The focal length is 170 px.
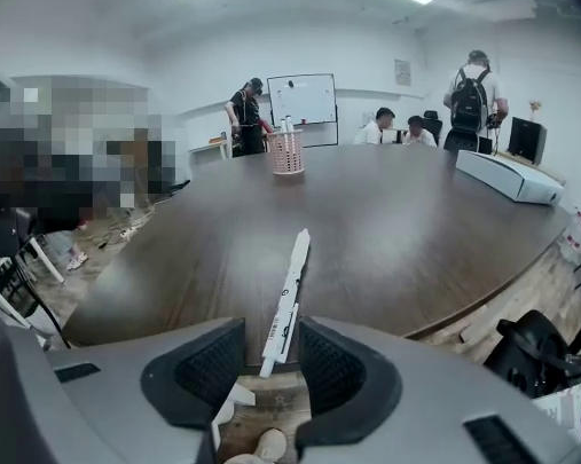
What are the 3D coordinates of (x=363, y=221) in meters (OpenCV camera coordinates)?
(0.092, -0.013, 0.211)

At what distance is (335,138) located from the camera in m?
3.13

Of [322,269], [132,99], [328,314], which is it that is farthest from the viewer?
[132,99]

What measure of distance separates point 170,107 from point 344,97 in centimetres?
326.2

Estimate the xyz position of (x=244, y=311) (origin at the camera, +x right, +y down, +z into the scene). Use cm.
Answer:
(-3.3, 5.9, 12.0)

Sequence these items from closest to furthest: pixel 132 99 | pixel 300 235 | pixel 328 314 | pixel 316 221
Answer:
pixel 328 314 < pixel 300 235 < pixel 316 221 < pixel 132 99

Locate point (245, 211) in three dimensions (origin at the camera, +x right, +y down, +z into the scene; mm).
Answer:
(-68, -32, 258)

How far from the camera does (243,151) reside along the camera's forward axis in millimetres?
2005

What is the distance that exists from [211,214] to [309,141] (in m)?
3.38

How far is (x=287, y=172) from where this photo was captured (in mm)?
400

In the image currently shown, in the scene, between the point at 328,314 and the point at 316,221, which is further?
the point at 316,221

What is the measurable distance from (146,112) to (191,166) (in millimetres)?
1425

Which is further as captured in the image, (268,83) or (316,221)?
(268,83)

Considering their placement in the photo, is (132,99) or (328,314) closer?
(328,314)

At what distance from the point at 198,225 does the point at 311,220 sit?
0.16 metres

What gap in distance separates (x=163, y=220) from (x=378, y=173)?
45.7 centimetres

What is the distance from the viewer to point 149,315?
111 millimetres

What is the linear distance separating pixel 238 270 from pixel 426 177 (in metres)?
0.44

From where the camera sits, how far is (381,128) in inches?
76.50

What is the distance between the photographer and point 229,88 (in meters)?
2.42

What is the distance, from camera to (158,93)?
2131 mm

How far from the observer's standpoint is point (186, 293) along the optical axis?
133mm

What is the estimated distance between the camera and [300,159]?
15.75 inches
